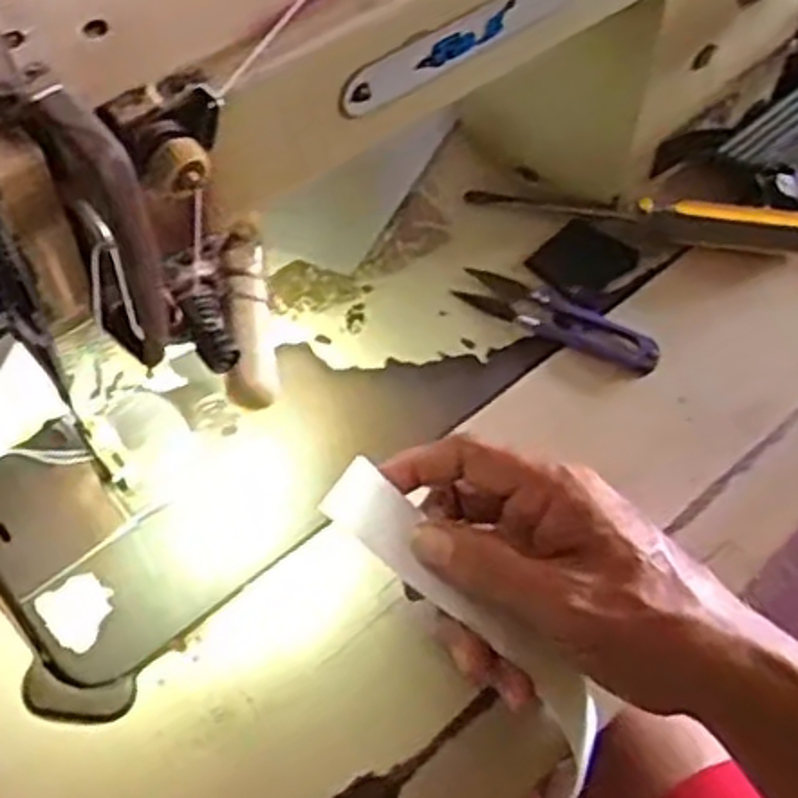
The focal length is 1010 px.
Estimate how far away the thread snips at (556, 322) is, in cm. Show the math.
Edges: (466, 272), (657, 363)
Actual size ~ 10.2 cm
Size in pixels = sqrt((657 - 466)**2 + (363 - 272)**2) = 212 px
Distance = focal length * actual size / size in pixels = 1010 * 10.2 / 212 = 48.6 cm
